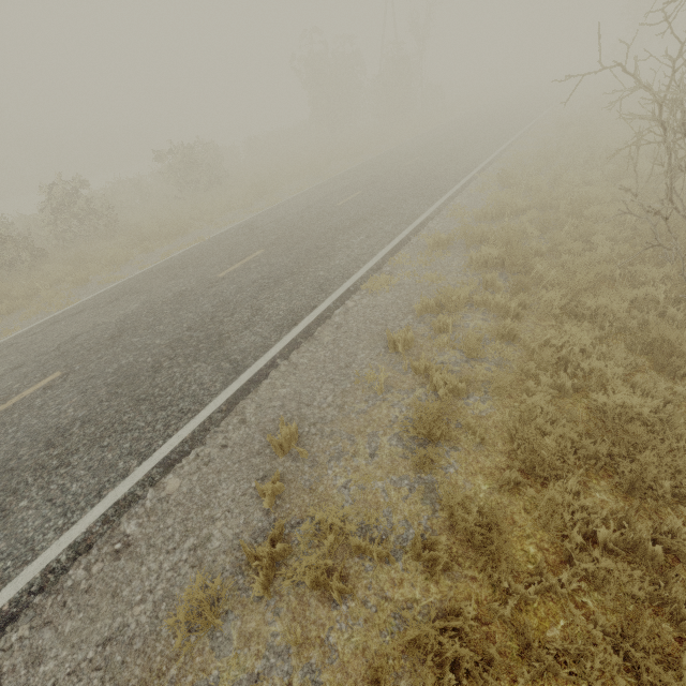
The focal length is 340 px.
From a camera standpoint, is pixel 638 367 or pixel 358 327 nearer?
pixel 638 367

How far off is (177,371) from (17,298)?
9090 mm

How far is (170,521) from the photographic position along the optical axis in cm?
411

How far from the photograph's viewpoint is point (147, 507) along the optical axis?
169 inches

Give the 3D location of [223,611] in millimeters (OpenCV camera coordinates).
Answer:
(-1145, 2572, 3285)

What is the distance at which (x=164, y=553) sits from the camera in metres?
3.82

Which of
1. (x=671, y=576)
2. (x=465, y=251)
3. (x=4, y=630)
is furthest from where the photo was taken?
(x=465, y=251)

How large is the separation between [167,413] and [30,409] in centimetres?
266

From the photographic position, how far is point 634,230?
822cm

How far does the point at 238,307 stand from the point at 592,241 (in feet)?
26.3

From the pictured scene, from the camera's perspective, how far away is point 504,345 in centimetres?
569

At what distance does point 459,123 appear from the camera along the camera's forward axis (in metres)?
24.6

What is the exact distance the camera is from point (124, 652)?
316 centimetres

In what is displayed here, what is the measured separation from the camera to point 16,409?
19.5 ft

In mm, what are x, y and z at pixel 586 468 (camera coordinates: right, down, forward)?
(2792, 1442, 3928)

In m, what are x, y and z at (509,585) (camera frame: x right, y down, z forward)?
(1.52, 2.21, 3.13)

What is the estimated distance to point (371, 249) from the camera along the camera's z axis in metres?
9.24

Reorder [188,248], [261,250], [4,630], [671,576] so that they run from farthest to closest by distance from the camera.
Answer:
[188,248] → [261,250] → [4,630] → [671,576]

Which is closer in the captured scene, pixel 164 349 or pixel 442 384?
pixel 442 384

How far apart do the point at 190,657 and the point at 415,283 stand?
6.93 m

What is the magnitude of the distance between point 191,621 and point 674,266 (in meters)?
8.98

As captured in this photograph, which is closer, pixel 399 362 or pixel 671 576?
pixel 671 576
